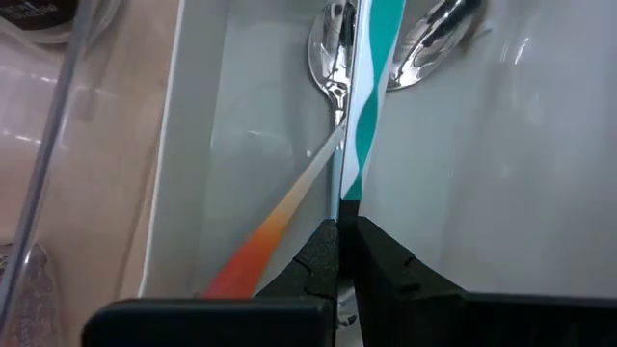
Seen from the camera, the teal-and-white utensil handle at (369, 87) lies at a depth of 89 millimetres.
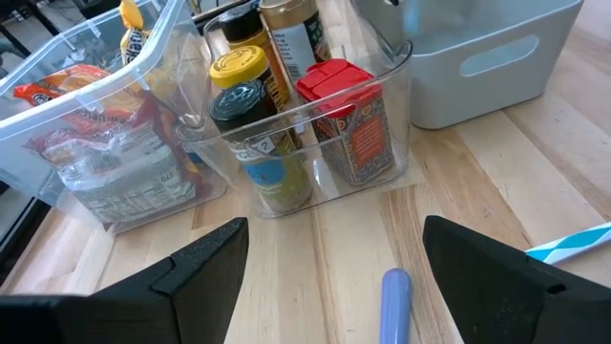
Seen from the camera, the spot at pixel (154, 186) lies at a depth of 282 millimetres.
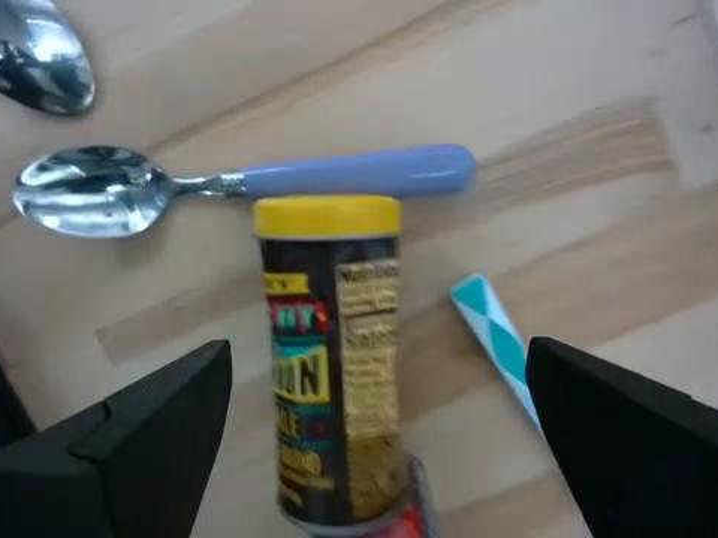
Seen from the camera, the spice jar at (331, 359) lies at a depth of 149 millimetres.
